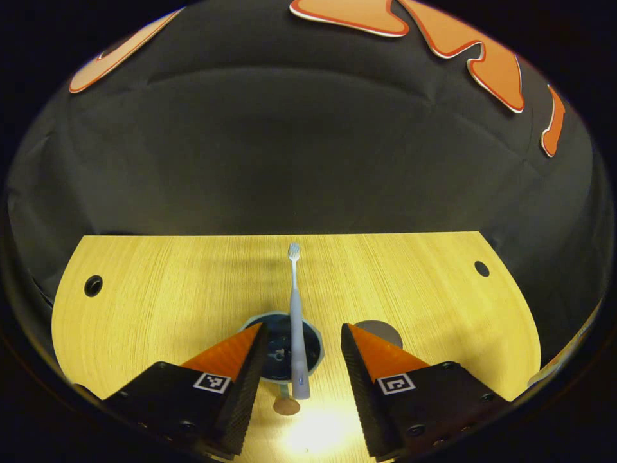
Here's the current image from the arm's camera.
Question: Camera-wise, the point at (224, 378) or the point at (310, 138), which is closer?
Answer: point at (224, 378)

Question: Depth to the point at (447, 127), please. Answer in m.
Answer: 0.217

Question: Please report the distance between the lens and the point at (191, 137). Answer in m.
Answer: 0.198

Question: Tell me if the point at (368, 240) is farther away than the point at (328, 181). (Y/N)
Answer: Y.

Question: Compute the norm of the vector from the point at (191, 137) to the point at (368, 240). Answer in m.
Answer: 0.381

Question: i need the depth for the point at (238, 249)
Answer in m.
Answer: 0.362

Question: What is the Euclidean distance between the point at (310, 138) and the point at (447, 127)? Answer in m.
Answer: 0.212

